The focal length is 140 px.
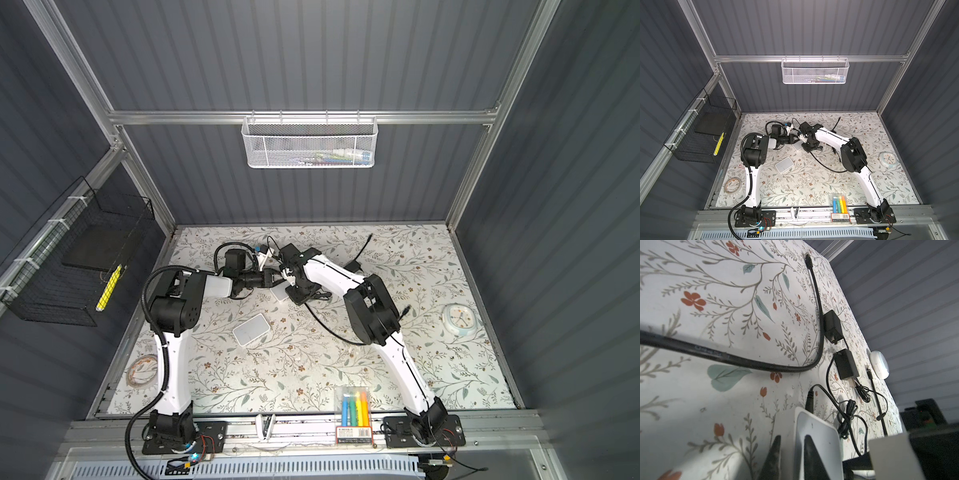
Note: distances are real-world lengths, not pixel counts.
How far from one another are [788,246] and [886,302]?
1.655 feet

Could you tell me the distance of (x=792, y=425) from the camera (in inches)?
3.98

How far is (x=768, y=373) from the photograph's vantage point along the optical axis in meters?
0.13

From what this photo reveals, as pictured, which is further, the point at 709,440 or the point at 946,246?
the point at 946,246

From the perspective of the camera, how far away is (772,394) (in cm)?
12.4

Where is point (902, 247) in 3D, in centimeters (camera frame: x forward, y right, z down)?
(54.8, 37.5, -38.4)

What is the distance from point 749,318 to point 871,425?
31.8 centimetres

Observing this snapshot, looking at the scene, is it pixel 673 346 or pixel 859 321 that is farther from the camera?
pixel 859 321

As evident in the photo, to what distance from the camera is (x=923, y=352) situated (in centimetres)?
61.8

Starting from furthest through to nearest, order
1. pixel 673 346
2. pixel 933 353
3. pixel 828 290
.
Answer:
pixel 933 353
pixel 828 290
pixel 673 346

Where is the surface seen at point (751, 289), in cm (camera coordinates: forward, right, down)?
(15.1, -5.2, -6.9)

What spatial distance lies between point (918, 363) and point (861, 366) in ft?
1.27

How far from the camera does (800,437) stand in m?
0.10

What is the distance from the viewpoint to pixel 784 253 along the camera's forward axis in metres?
0.26

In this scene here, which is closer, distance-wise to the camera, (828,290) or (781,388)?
(781,388)

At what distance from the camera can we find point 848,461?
150 millimetres

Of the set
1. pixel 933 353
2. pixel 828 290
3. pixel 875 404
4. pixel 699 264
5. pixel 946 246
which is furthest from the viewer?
pixel 933 353

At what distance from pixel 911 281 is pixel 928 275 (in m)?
0.05

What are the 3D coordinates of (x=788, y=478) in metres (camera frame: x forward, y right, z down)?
(0.082, -0.007, 0.064)

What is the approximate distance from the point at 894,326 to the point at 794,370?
2.135ft

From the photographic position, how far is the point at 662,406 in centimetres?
6.6

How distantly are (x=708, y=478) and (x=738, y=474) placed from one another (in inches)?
0.65

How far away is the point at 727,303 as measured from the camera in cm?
12.0
